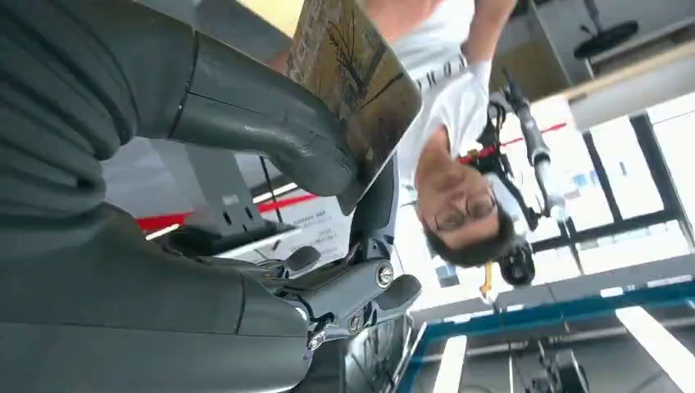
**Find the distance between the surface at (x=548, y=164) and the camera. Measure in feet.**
5.5 feet

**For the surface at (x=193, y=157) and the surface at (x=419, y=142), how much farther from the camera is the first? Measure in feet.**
1.2 feet

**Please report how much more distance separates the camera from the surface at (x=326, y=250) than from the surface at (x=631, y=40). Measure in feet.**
11.3 feet

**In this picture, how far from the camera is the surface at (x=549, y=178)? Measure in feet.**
5.5 feet

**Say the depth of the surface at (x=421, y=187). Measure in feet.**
2.8 feet

